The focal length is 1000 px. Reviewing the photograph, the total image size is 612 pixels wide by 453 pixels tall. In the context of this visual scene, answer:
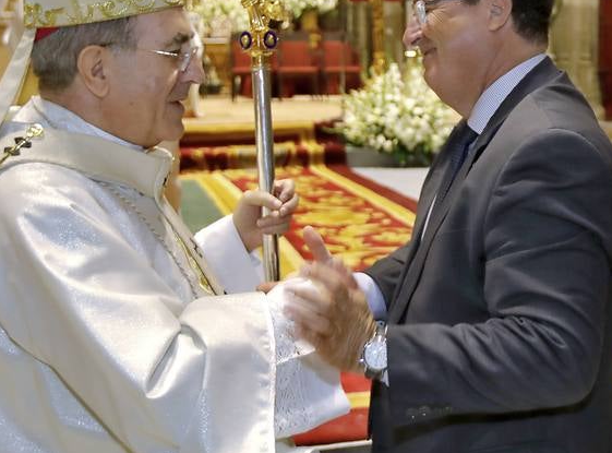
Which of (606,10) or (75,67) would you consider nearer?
(75,67)

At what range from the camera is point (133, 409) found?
4.13 feet

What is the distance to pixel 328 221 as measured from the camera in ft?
19.5

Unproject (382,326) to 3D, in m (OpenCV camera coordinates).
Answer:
(0.11, 0.15, 1.46)

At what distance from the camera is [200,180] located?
7.44m

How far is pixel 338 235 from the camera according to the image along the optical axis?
553 cm

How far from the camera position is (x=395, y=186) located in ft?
23.5

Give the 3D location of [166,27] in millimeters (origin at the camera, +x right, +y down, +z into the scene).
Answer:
(-208, -295, 1476)

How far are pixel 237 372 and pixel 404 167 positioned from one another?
22.5 ft

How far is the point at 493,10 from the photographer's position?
1.57 metres

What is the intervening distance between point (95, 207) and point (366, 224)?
4.46 metres

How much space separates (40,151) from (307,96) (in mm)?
12126

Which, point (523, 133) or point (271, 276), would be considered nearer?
point (523, 133)

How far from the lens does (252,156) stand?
8.29 meters

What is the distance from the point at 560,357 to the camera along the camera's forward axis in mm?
1386

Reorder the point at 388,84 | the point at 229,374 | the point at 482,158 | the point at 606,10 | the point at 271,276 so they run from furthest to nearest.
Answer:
1. the point at 606,10
2. the point at 388,84
3. the point at 271,276
4. the point at 482,158
5. the point at 229,374

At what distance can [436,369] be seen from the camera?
1396 millimetres

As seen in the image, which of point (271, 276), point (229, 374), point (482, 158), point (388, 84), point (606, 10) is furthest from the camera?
point (606, 10)

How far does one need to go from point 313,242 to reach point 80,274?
0.33 m

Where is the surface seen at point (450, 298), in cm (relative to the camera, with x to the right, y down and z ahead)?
(23, 11, 157)

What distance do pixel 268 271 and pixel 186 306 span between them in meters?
0.67

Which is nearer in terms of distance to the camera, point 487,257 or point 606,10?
point 487,257

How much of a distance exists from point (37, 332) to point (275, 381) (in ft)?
1.06
